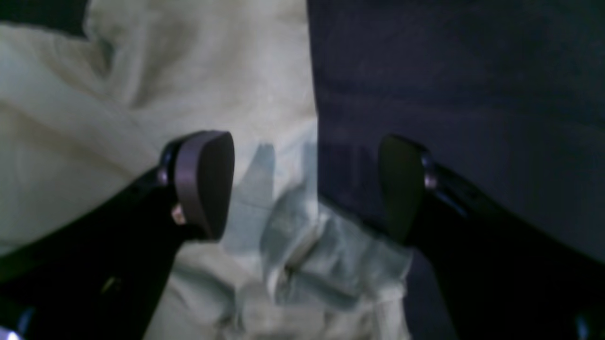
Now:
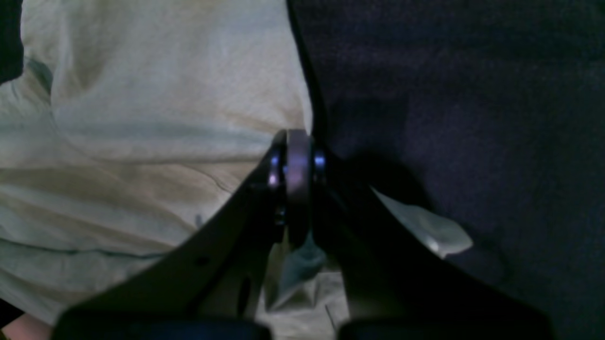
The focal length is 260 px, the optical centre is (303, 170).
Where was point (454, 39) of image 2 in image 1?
[392, 85]
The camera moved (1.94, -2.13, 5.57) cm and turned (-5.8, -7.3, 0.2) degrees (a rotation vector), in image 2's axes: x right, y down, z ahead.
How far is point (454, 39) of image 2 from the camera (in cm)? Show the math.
Same point in image 1: (392, 85)
Lens distortion: small
Without the rotation = (392, 85) rotated by (5.8, 7.3, -0.2) degrees = (435, 49)
Parallax in x = 435 - 454 = -19 px
Pixels from centre = 435 - 303 = 132 px
Depth = (focal length * move right - pixels from centre * move ahead) / parallax = (260 * 1.94 - 132 * 5.57) / (-19) = (504.4 - 735.24) / (-19) = -230.84 / (-19) = 12.1 cm
